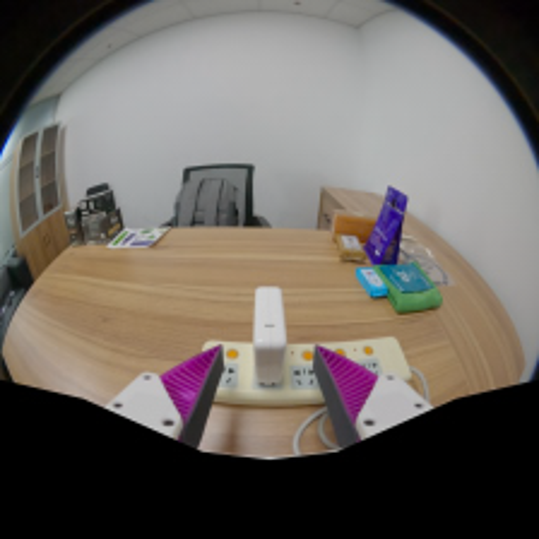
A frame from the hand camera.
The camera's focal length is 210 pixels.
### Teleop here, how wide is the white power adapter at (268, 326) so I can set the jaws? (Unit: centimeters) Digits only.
2.5

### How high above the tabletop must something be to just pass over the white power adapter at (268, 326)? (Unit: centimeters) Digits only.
11.5

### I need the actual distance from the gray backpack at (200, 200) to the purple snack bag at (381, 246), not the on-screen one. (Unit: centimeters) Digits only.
84.2

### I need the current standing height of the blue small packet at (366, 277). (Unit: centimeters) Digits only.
2.3

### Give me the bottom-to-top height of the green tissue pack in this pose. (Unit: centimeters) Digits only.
3.2

